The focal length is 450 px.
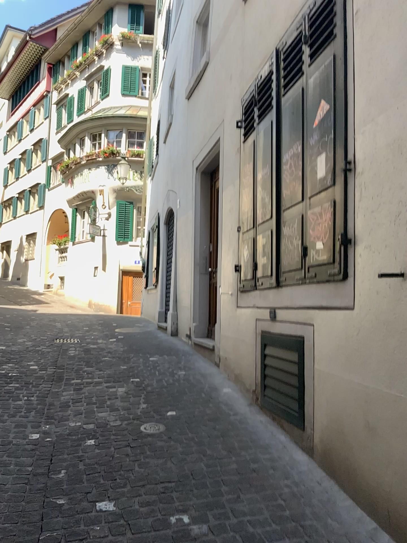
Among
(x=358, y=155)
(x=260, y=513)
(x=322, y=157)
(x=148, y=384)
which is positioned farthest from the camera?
(x=148, y=384)

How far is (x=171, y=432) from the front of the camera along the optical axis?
134 inches

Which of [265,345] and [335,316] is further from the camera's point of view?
[265,345]

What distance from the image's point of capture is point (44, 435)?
3324mm

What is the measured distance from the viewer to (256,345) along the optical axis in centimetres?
406

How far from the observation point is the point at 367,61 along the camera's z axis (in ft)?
7.96

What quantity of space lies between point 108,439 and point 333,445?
5.16ft

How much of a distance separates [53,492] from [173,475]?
689 millimetres

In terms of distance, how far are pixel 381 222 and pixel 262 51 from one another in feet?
8.61

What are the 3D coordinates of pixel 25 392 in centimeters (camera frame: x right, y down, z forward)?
(-168, 115, 426)

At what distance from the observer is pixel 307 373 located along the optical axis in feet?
10.2

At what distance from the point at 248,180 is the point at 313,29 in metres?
1.58

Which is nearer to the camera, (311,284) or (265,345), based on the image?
(311,284)

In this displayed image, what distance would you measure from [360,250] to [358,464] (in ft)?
3.76

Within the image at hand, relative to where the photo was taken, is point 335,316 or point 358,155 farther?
point 335,316

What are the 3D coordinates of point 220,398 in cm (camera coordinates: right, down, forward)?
(15, 120, 422)

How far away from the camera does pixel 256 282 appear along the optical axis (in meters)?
4.22

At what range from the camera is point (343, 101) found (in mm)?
2711

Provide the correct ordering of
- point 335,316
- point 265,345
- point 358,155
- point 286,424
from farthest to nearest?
point 265,345
point 286,424
point 335,316
point 358,155

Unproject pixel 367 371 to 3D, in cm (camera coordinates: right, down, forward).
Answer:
(85, 53, 237)

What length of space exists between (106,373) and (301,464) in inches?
107

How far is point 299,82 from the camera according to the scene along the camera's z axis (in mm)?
3365

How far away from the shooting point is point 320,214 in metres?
2.98
